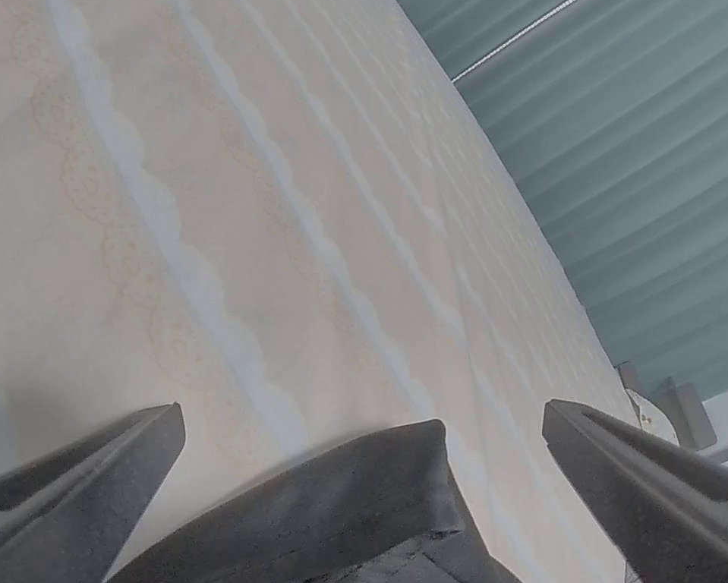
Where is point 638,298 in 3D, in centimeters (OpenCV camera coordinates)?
(100.6, 6.0, 128.3)

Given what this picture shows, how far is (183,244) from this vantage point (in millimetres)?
130

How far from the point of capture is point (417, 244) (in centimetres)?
28.5

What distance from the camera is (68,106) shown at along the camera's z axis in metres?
0.10

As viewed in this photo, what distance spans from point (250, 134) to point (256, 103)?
2.9 cm

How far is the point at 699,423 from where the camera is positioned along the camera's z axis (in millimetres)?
1322

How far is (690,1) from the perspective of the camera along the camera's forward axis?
792 millimetres

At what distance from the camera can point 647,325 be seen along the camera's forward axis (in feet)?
4.34

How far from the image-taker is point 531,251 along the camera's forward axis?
68.1 centimetres

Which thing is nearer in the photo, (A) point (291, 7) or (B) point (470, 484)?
(B) point (470, 484)

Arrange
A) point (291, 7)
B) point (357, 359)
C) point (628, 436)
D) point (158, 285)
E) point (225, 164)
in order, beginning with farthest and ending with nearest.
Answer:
point (291, 7)
point (357, 359)
point (225, 164)
point (158, 285)
point (628, 436)

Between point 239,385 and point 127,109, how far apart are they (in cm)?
11.1

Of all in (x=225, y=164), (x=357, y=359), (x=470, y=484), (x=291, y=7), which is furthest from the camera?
(x=291, y=7)

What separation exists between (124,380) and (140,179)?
70 mm

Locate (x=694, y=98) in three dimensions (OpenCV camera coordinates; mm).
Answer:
(1072, -568, 924)

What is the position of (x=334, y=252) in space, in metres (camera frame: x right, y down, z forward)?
(-0.015, -0.020, 0.201)

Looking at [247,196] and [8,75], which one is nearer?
[8,75]

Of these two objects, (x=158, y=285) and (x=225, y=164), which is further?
(x=225, y=164)

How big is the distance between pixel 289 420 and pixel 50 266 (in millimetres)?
93

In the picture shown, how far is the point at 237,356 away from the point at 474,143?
678mm

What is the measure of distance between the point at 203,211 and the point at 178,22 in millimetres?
118

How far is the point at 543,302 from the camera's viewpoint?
1.870ft

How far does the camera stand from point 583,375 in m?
0.60
